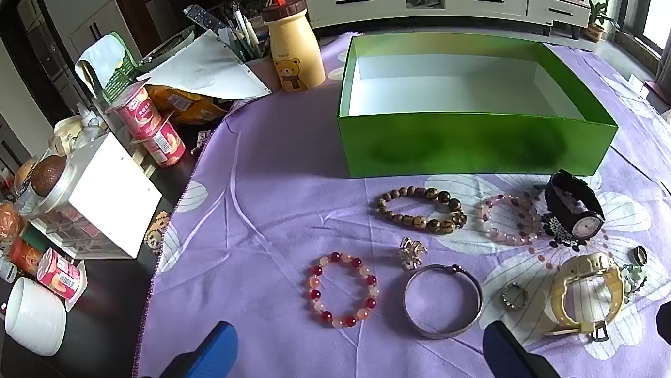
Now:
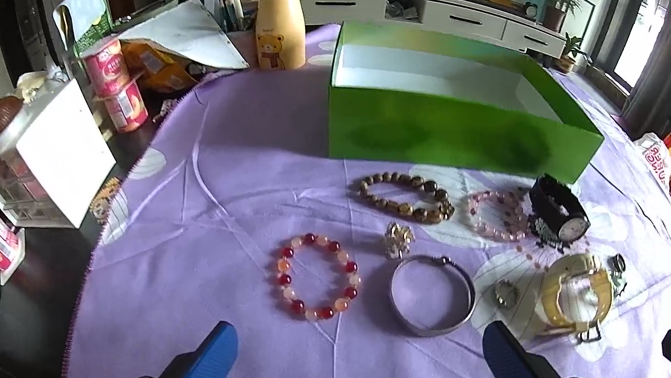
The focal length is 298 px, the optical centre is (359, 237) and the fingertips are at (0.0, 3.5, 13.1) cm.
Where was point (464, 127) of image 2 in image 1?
[478, 132]
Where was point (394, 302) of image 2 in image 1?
[406, 310]
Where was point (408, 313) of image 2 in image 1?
[420, 319]
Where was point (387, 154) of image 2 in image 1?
[405, 166]
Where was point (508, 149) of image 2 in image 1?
[524, 148]
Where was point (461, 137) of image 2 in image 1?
[476, 141]
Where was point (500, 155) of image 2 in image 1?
[516, 154]
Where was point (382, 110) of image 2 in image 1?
[396, 126]
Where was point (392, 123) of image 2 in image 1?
[408, 137]
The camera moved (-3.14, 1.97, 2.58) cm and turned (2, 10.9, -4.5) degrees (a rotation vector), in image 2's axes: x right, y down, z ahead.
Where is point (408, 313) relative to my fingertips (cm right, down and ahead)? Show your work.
Match in image 1: (420, 319)
Lens distortion: small
Without the rotation = (420, 319) rotated by (-2, -10.9, 4.5) degrees = (356, 331)
Disparity in x = 356 - 408 = -52 px
Pixels from centre = 356 - 359 = -3 px
Depth = (focal length × move right - pixels from centre × move ahead) / disparity = (298 × (-3.14) - (-3) × 2.58) / (-52) = (-935.72 - (-7.74)) / (-52) = -927.98 / (-52) = 17.8 cm
Right of the camera ≈ 3.0 cm
Down from the camera ≈ 4.7 cm
Offset = (right, down, depth) - fingertips = (3.0, 4.7, 17.8) - (0.0, 3.5, 13.1) = (3.0, 1.2, 4.7) cm
Would the fingertips close on that exact spot? no
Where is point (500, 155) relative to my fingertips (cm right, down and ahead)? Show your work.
Match in image 1: (516, 154)
Lens distortion: large, but it mostly cancels out here
Without the rotation = (516, 154) rotated by (-2, -10.9, 4.5) degrees = (454, 180)
Disparity in x = 454 - 500 = -46 px
Pixels from centre = 454 - 359 = 95 px
Depth = (focal length × move right - pixels from centre × move ahead) / disparity = (298 × (-3.14) - 95 × 2.58) / (-46) = (-935.72 - 245.1) / (-46) = -1180.82 / (-46) = 25.7 cm
Right of the camera ≈ 13.7 cm
Down from the camera ≈ -8.0 cm
Offset = (right, down, depth) - fingertips = (13.7, -8.0, 25.7) - (0.0, 3.5, 13.1) = (13.7, -11.5, 12.6) cm
Would the fingertips close on that exact spot? no
